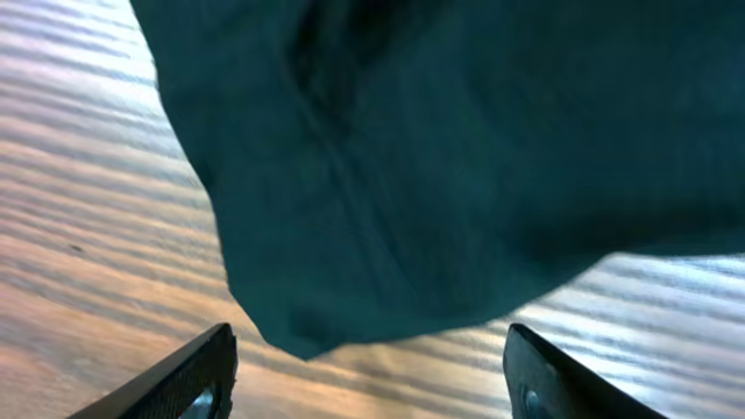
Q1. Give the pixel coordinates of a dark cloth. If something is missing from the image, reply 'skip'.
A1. 442,163

